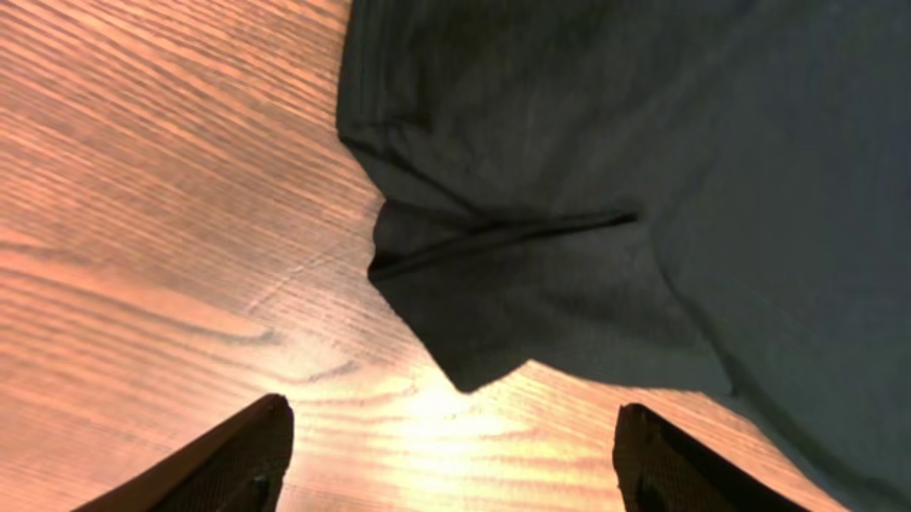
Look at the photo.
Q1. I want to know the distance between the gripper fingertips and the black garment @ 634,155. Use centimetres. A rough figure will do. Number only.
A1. 14

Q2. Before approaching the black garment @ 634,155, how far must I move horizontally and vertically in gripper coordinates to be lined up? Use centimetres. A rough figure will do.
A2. right by 7, up by 3

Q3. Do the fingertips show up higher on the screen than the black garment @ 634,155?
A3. no

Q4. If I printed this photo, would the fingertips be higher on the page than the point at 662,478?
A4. yes

